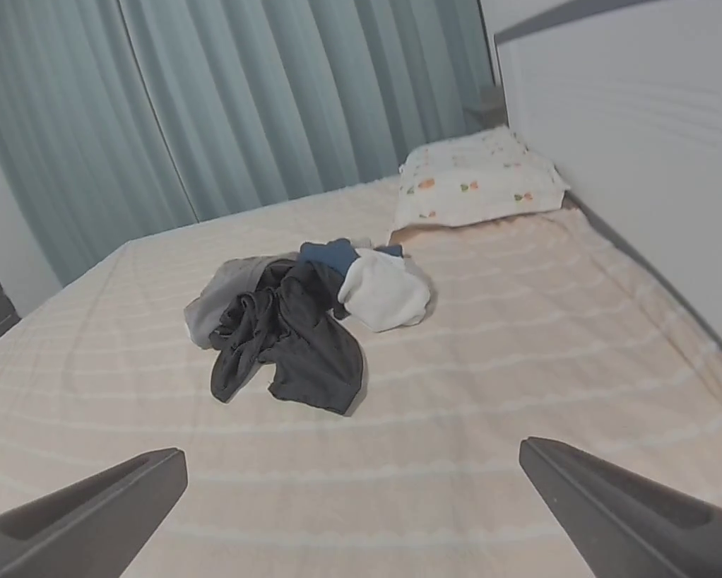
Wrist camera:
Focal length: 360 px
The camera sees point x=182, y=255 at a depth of 1.262 m.
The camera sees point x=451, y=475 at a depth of 0.357 m.
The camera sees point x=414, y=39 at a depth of 1.424 m.
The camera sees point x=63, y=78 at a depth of 1.590 m.
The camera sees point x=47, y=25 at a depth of 1.405 m.
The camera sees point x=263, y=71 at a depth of 1.530 m.
